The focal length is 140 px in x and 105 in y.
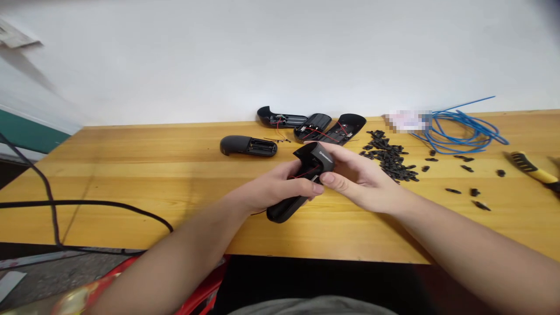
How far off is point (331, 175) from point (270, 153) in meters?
0.190

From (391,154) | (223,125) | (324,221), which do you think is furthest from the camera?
(223,125)

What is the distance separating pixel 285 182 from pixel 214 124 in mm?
371

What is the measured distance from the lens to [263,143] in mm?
339

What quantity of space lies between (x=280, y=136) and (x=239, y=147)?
11.6 cm

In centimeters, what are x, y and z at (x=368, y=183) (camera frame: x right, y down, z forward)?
(10.4, 3.9, 16.5)

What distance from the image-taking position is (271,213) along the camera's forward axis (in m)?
0.165

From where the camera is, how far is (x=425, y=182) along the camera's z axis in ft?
0.867

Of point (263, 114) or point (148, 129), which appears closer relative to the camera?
point (263, 114)

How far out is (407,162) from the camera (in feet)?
0.961

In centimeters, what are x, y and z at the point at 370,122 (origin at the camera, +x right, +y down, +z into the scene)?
(24.6, -12.9, 37.9)

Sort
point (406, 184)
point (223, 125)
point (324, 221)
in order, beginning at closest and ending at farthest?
1. point (324, 221)
2. point (406, 184)
3. point (223, 125)

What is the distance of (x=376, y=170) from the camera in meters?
0.163

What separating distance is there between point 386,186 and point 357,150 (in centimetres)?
18.5

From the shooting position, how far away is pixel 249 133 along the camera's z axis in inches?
14.99

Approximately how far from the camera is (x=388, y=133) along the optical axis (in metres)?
0.346

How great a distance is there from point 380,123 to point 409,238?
336 mm

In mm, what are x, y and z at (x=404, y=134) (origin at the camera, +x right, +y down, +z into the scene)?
(303, -76, 340)

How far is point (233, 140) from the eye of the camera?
0.313 metres

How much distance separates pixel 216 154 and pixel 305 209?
262 mm

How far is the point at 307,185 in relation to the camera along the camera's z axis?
14.1cm

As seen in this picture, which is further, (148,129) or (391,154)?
(148,129)
